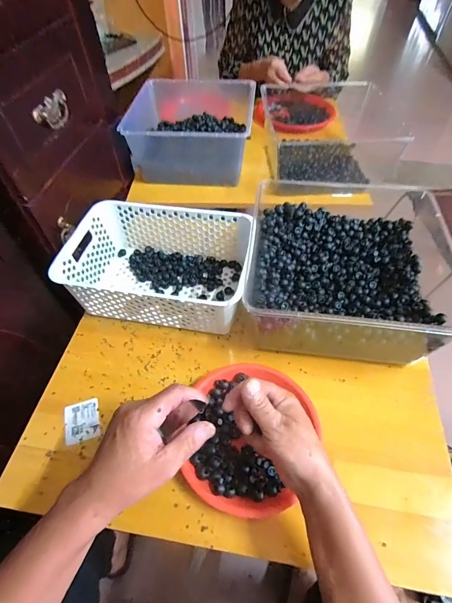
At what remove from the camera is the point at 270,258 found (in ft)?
1.816

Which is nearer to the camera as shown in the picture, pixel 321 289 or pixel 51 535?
pixel 51 535

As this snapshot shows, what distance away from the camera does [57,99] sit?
54.4 centimetres

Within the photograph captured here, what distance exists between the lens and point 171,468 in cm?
29.9

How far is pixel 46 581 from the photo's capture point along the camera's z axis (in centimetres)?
28.0

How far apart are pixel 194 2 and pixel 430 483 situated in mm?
2741

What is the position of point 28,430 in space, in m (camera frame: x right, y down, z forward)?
(-0.290, 0.189, 0.475)

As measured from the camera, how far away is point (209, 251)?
2.116 feet

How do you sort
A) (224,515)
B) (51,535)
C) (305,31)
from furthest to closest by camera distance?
(305,31)
(224,515)
(51,535)

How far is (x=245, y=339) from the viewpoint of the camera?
55.7 cm

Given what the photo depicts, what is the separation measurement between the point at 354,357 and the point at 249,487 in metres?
0.249

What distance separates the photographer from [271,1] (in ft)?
3.347

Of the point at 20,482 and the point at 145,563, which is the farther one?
the point at 145,563

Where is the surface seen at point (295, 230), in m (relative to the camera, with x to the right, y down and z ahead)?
(0.127, -0.129, 0.590)

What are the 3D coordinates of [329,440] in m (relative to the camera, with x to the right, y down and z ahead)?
(0.147, 0.198, 0.462)

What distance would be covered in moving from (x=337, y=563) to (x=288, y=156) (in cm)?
85.9

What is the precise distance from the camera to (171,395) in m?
0.326

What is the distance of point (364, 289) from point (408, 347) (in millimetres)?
136

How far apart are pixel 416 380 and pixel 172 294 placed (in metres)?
0.433

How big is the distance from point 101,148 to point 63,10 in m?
0.223

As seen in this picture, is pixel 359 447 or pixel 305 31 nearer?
pixel 359 447

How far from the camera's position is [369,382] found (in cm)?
50.5

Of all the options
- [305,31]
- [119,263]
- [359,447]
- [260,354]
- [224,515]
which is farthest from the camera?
[305,31]
